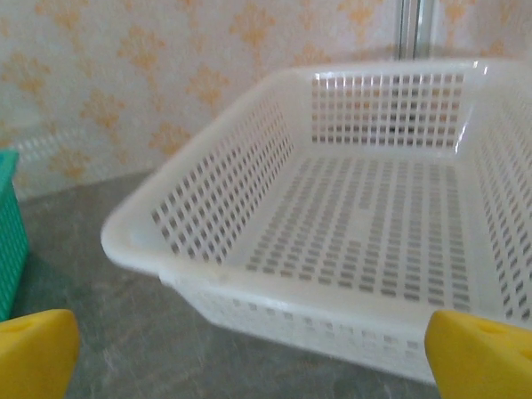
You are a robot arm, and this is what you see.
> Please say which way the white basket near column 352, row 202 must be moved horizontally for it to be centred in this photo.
Left
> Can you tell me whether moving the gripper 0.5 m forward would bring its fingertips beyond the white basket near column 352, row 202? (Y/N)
Y
